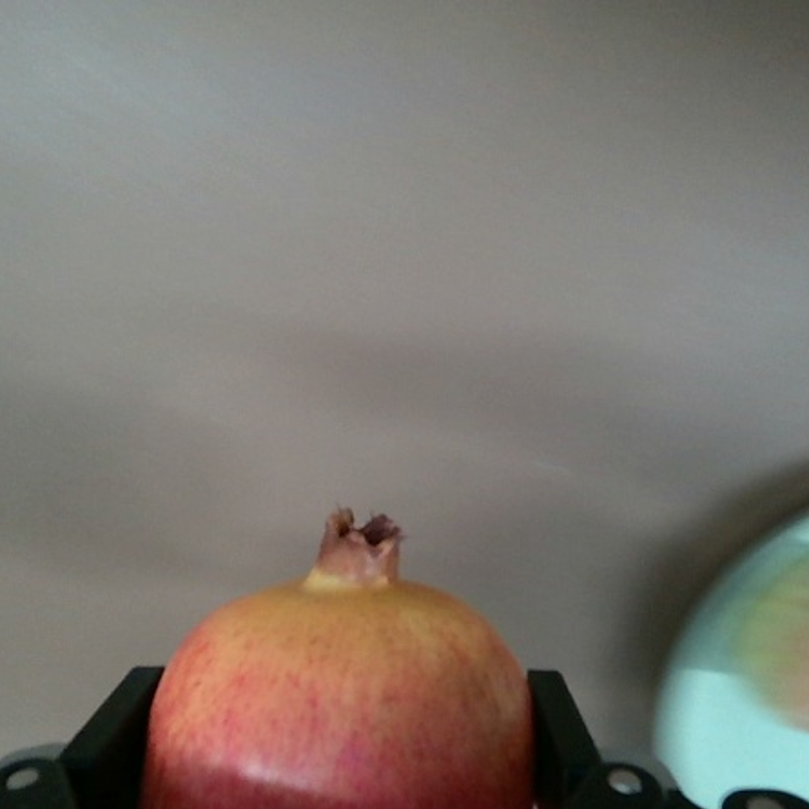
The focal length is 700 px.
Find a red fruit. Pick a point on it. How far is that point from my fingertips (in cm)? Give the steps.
Where the fingertips would meet: at (352, 693), depth ≈ 16.4 cm
Red fruit: at (340, 726), depth ≈ 10.9 cm
Forward = object depth - fingertip depth = 10.9 - 16.4 = -5.5 cm
Right of the fingertips ≈ 0.2 cm
Down from the fingertips ≈ -1.5 cm
Total distance = √(forward² + right² + down²) = √((-5.5)² + 0.2² + (-1.5)²) = 5.7 cm
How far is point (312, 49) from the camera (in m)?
0.250
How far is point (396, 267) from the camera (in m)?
0.272
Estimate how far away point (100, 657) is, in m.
0.308
